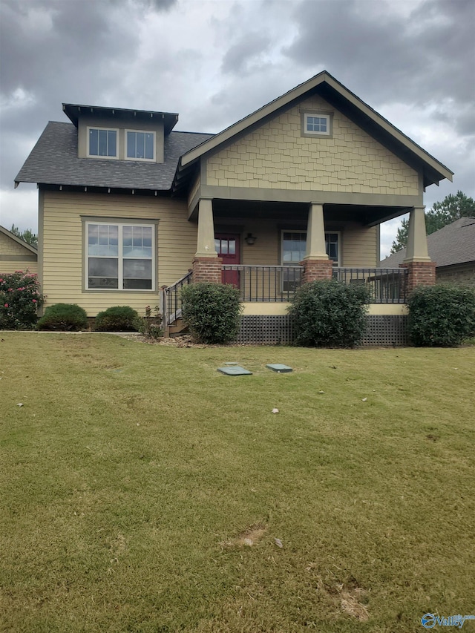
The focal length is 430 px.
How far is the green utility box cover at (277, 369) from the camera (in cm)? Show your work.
Edges: (265, 367), (293, 370)
Actual span ≈ 40.7 cm
Apparent span = √((293 − 265)² + (370 − 367)²) = 28 px
Distance = focal length × actual span ÷ apparent span = 430 × 40.7 ÷ 28 = 625.0 cm
